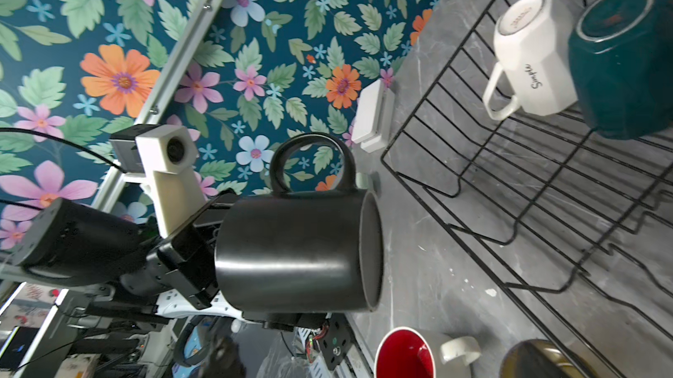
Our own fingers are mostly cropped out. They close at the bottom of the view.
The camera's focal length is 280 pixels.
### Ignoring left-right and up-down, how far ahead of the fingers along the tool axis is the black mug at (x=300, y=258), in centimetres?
7.2 centimetres

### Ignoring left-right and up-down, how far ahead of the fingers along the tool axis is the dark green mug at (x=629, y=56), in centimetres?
17.2 centimetres

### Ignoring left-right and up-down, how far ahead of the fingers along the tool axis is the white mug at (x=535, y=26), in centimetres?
25.2 centimetres

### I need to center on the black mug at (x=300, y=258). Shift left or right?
left

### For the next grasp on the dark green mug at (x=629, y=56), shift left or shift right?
right

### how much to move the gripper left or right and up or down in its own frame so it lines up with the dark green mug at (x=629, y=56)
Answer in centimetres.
19.7 centimetres to the right; 8.2 centimetres up

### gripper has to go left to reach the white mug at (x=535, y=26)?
no

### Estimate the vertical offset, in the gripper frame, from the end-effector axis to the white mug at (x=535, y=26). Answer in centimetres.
10.5 centimetres up

